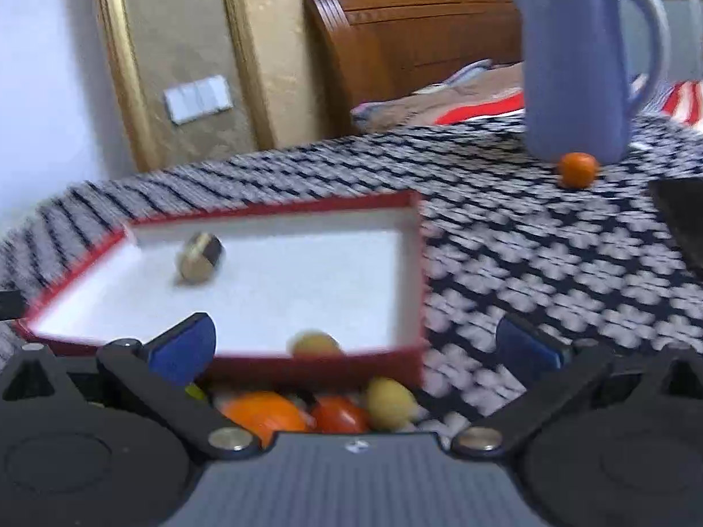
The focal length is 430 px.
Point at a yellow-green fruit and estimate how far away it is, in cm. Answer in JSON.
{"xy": [391, 402], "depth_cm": 18.9}
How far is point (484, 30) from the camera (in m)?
1.69
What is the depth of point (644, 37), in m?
2.58
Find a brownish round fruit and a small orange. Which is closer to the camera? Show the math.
Brownish round fruit: pixel (202, 256), depth ≈ 34.6 cm
Small orange: pixel (578, 168), depth ≈ 39.5 cm
Comparison: 34.6 < 39.5
Closer to the camera: brownish round fruit
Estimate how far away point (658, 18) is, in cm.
35.1
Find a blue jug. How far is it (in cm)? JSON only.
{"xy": [580, 68], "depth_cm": 42.7}
